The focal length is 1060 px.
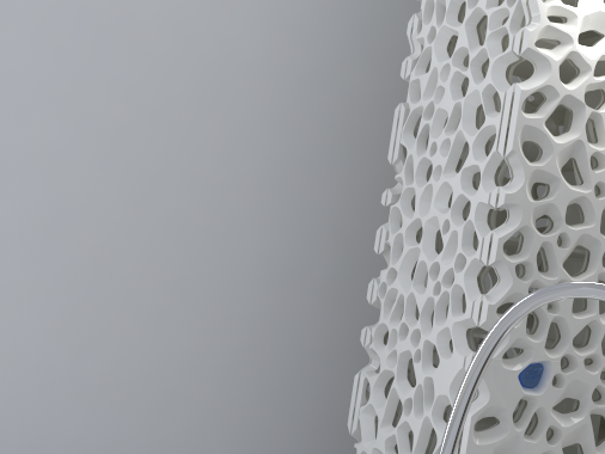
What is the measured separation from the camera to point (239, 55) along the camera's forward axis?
6.64 meters

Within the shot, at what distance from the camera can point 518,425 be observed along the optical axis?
4823 millimetres

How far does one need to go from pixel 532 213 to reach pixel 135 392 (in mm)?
2825

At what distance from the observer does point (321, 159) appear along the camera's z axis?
6.85m

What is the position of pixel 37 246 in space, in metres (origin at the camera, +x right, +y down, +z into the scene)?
(-1.49, 0.12, 6.22)

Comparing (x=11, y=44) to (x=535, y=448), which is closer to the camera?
(x=535, y=448)

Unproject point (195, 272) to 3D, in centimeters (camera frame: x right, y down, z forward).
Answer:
(-64, 28, 656)

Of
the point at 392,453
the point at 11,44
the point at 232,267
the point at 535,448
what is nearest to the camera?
the point at 535,448

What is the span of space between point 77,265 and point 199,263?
28.2 inches

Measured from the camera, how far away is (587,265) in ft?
16.6

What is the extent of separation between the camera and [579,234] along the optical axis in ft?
16.0

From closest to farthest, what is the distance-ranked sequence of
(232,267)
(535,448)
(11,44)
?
(535,448), (11,44), (232,267)

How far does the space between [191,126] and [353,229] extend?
4.05 feet

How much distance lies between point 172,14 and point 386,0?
142 cm

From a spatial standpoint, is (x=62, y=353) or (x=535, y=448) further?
(x=62, y=353)

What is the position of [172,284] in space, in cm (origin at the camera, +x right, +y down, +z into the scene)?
(-77, 35, 651)

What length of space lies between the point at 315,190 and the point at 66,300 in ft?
5.49

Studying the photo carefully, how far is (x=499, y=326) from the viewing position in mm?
3645

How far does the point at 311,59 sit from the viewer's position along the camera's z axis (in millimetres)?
6813

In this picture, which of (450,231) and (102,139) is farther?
(102,139)

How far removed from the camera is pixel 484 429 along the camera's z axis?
4.80 metres

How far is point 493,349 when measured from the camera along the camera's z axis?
3.65 meters

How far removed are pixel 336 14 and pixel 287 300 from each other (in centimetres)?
184
